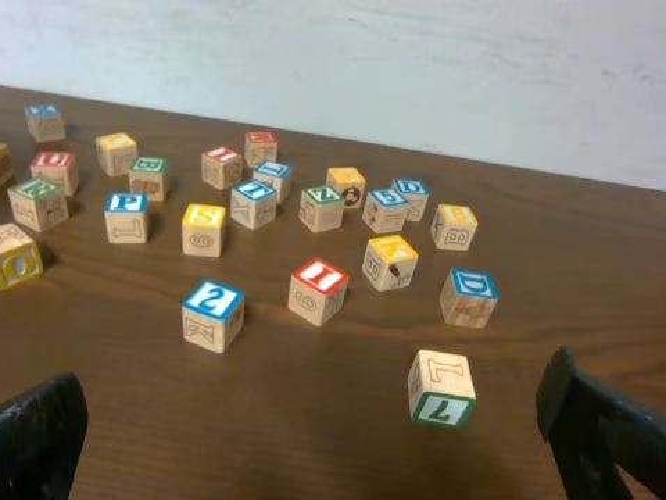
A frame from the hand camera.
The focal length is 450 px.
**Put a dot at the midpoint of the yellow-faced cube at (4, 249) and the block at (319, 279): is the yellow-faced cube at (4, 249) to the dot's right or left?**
Left.

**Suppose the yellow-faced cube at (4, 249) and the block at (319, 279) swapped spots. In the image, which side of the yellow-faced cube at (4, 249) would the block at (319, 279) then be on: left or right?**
Left.

